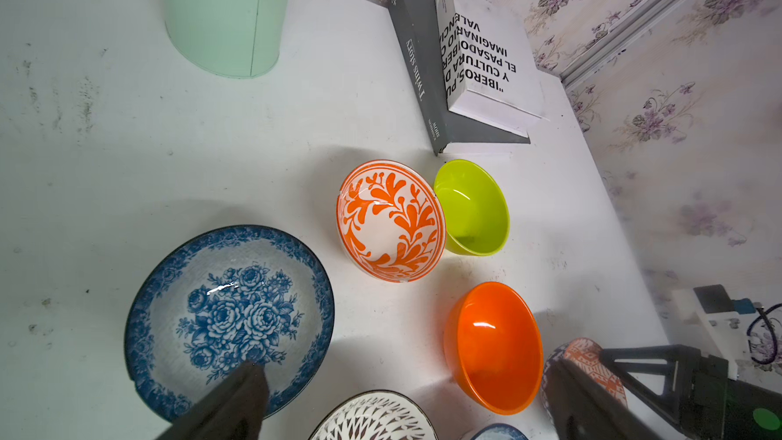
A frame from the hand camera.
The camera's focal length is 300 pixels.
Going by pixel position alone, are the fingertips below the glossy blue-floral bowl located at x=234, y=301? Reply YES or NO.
YES
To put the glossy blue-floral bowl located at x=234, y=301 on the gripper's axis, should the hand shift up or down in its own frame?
down
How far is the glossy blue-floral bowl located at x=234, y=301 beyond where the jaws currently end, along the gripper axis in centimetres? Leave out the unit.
11.5
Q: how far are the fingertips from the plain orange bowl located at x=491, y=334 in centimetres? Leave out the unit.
26.9
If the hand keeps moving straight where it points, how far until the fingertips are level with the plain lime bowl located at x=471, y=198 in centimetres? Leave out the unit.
29.2
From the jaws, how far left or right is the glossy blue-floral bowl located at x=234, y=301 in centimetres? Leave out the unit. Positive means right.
-13.8
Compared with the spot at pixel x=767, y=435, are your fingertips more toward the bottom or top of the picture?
top
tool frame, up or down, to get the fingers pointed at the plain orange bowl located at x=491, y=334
down
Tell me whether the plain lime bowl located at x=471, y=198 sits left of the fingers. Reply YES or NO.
NO
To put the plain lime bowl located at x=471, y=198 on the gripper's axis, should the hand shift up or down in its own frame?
down
